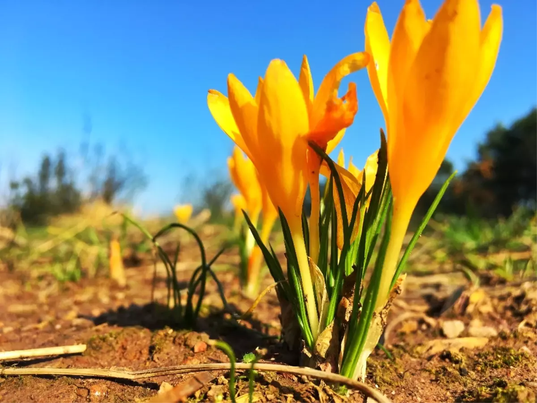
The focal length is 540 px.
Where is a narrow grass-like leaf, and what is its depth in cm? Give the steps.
Position in the image: (366, 309)
Endpoints: (345, 375), (390, 207)
Size in the image = sqrt((390 - 345)^2 + (375 - 207)^2) = 174 px
Real size ≈ 4.6 cm
Depth = focal length * real size / size in the image = 540 * 4.6 / 174 = 14.3 cm
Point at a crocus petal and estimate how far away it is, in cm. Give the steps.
Position in the image: (283, 140)
Endpoints: (277, 59), (291, 229)
Size in the image = sqrt((291 - 277)^2 + (229 - 59)^2) = 171 px
Real size ≈ 4.4 cm
Depth = focal length * real size / size in the image = 540 * 4.4 / 171 = 13.9 cm
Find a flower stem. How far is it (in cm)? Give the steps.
Position in the image: (305, 278)
Endpoints: (298, 221), (316, 338)
Size in the image = sqrt((316 - 298)^2 + (338 - 221)^2) = 118 px
Real size ≈ 3.3 cm
Depth = focal length * real size / size in the image = 540 * 3.3 / 118 = 15.1 cm
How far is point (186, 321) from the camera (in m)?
0.207
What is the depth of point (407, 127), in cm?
13.4
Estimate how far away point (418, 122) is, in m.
0.132
